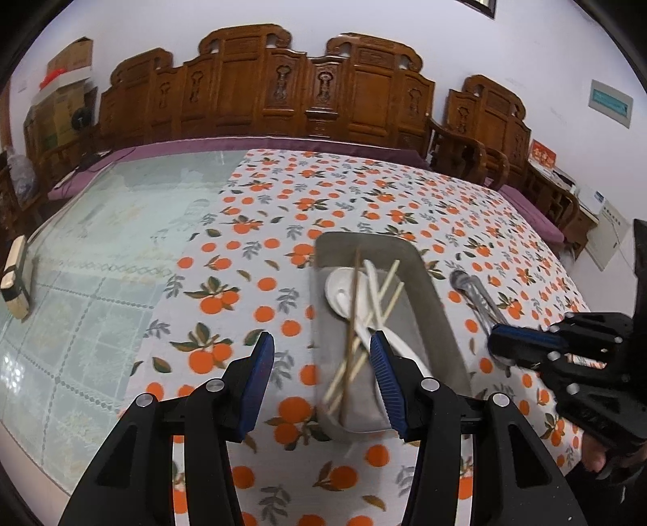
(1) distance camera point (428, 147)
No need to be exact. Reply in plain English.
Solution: Close to 44 in.
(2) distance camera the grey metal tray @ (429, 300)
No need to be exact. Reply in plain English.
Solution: Close to 10 in.
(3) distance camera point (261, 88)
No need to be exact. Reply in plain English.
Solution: Close to 39 in.
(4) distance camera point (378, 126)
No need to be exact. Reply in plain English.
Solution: Close to 44 in.
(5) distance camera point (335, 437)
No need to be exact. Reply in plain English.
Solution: Close to 7 in.
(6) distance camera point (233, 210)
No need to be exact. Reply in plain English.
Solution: Close to 15 in.
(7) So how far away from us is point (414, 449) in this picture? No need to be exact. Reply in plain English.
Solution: Point (414, 449) sits about 7 in away.
